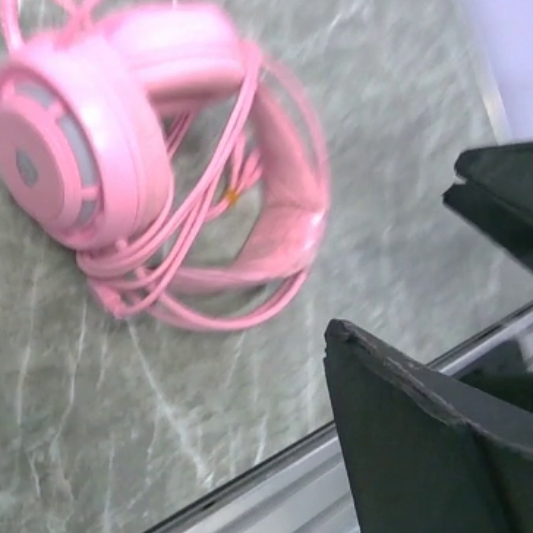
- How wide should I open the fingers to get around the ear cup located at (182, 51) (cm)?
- 5 cm.
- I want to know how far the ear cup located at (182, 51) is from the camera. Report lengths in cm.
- 27 cm.
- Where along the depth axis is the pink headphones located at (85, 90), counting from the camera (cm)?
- 24 cm.
